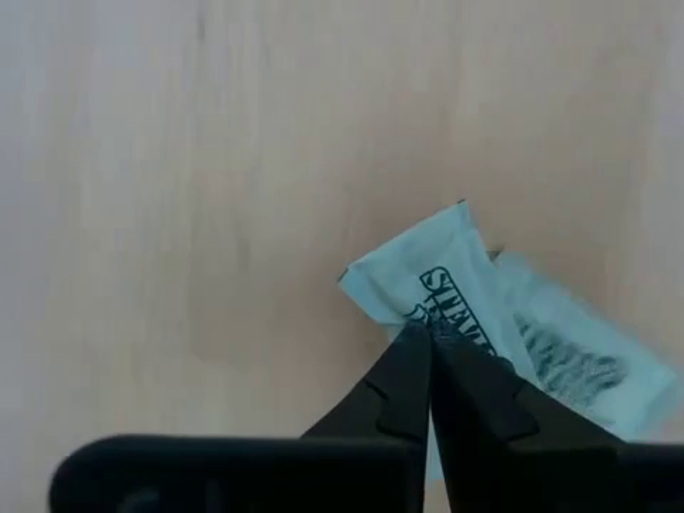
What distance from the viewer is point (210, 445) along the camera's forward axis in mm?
36

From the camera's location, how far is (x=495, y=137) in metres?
0.12

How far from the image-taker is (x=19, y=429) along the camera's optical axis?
0.443ft

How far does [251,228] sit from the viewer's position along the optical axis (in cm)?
12.4

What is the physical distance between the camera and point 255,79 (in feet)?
0.40

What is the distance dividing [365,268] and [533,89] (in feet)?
0.20

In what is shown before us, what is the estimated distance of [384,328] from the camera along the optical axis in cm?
12.1

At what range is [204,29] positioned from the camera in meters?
0.12

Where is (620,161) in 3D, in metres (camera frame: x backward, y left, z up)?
(-0.114, -0.071, 0.024)

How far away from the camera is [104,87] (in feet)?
0.41

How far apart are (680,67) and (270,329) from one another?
0.410 feet

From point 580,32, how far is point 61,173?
0.14 meters

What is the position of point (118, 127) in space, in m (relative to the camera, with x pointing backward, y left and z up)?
(-0.125, 0.059, 0.034)

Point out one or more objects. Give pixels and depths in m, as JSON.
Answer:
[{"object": "flat paper Stevia sachet", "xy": [436, 285], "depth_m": 0.112}]

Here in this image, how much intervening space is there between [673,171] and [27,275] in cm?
17.4
